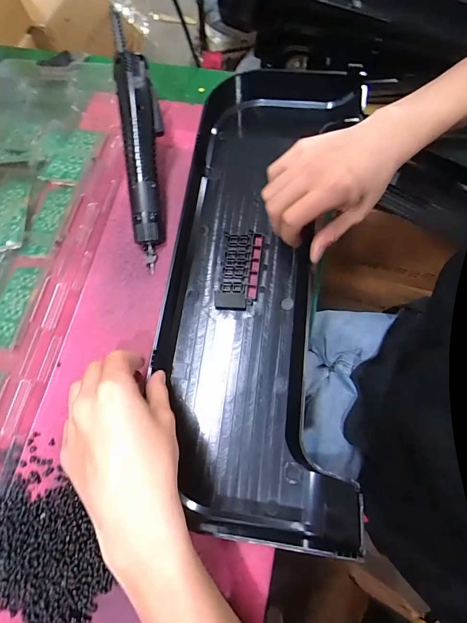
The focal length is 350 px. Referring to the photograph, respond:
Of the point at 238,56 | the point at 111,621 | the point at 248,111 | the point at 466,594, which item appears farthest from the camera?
the point at 238,56

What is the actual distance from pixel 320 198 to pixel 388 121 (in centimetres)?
9.8

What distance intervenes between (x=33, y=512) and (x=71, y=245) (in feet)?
0.836

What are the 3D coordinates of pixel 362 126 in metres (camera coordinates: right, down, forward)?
(0.114, -0.163, 0.305)

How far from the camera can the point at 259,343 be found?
346 millimetres

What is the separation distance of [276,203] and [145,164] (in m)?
0.156

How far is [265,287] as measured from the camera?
0.365m

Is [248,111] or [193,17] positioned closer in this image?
[248,111]

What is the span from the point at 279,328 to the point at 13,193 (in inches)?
13.99

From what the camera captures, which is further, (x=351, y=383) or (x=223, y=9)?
(x=223, y=9)

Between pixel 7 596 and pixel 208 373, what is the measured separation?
240 millimetres

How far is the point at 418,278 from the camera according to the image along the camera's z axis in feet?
2.774

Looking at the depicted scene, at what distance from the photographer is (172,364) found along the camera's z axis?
0.345 metres

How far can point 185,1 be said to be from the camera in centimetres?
152.0

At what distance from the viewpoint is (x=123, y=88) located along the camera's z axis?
1.180 feet

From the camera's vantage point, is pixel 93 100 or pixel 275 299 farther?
pixel 93 100

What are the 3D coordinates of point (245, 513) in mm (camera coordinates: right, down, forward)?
(10, 172, 295)

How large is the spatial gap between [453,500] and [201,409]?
226 millimetres

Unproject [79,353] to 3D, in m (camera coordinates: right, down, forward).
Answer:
(-0.157, 0.043, 0.355)

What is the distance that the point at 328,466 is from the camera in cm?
48.0

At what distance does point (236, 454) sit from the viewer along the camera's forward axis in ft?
1.029

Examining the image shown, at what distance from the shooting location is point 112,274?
384 mm

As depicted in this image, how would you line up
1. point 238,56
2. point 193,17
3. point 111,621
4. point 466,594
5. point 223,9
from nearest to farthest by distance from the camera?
point 466,594 < point 111,621 < point 223,9 < point 238,56 < point 193,17
